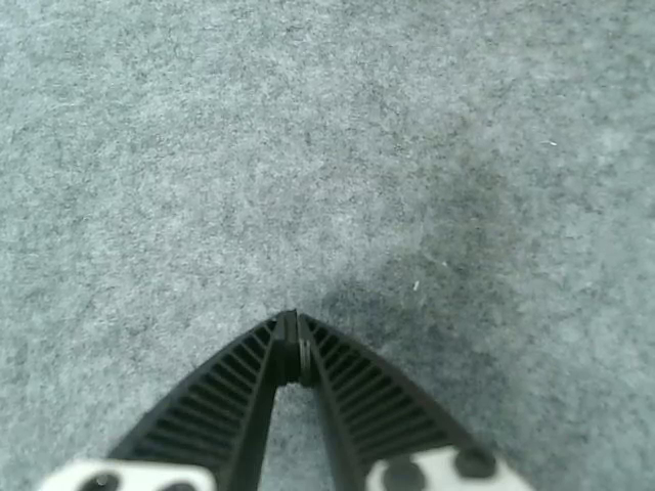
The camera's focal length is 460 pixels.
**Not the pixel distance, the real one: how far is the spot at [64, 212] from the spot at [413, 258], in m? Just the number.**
0.138

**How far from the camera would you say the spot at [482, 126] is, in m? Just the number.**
0.186

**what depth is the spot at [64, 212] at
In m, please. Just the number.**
0.185

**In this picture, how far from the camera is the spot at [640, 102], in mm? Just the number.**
185

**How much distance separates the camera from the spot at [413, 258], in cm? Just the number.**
16.8

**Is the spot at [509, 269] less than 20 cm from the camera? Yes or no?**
Yes.

